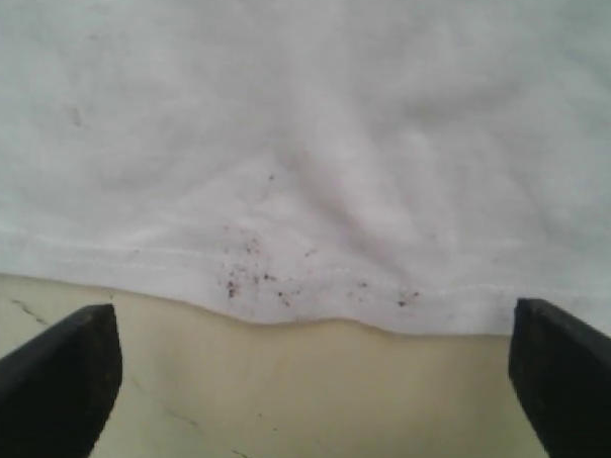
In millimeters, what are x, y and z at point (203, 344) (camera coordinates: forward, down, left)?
(171, 39, 34)

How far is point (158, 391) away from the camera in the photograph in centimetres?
19.2

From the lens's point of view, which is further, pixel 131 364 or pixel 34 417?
pixel 131 364

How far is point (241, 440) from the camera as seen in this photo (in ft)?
0.685

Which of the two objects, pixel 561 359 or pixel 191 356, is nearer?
pixel 561 359

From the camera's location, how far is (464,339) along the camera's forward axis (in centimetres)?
15.9

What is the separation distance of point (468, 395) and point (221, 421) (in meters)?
0.095

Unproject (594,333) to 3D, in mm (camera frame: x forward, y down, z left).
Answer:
(99, 20, -56)

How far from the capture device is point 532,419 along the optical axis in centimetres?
11.2

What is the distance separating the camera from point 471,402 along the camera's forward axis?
0.180 meters

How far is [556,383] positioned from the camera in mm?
102

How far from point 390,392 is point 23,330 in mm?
125

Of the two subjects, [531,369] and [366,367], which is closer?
[531,369]

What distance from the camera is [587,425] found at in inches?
3.62

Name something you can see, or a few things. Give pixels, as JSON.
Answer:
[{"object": "speckled hem", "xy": [290, 277]}]

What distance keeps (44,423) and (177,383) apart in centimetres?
10.0

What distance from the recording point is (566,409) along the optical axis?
9.8cm

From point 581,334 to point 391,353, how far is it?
7.6cm
